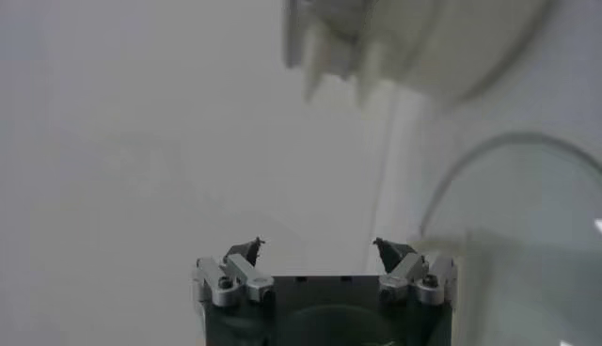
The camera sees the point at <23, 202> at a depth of 53.6 centimetres.
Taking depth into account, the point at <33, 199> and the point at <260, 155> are 40.4 centimetres apart.
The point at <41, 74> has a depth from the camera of 56.0 centimetres.
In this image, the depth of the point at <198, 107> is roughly 59.6 centimetres.
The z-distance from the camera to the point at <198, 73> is 58.9 centimetres.
